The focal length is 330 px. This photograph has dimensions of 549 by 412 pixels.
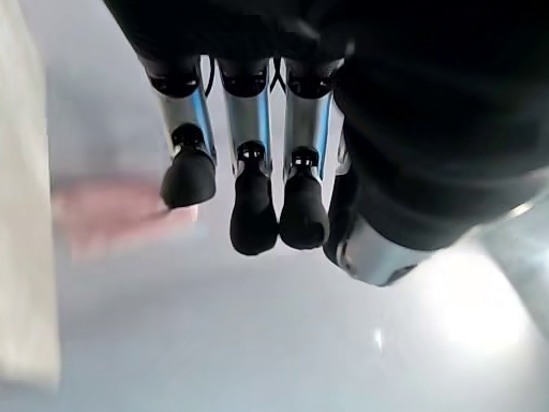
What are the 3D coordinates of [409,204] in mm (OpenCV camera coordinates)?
(34, 0, 84)

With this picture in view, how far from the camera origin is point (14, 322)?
0.274 metres

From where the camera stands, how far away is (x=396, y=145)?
0.071 metres

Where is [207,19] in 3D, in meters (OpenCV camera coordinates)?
(-0.014, -0.039, 0.071)

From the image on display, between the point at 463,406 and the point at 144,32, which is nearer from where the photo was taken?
the point at 144,32

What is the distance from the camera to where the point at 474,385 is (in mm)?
1063

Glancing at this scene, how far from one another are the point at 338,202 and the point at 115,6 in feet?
0.288

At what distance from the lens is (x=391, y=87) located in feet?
0.198

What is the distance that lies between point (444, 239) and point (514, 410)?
4.502 ft

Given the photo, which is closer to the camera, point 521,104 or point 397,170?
point 521,104

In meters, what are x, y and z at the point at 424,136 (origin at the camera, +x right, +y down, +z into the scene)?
(0.029, -0.013, 0.064)

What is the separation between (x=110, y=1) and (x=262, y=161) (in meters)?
0.083

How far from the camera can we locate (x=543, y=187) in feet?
0.242

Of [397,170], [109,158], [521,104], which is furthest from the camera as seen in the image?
[109,158]

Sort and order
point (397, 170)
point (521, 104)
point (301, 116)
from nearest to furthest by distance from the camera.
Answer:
point (521, 104) < point (397, 170) < point (301, 116)

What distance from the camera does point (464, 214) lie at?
3.09 inches

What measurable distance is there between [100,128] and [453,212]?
756mm

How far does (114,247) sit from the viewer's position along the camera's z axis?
0.918m

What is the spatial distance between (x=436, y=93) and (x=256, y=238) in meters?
0.090

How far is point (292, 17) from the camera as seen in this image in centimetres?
6.1

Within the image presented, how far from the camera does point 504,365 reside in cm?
111.8

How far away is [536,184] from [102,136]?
2.579 feet
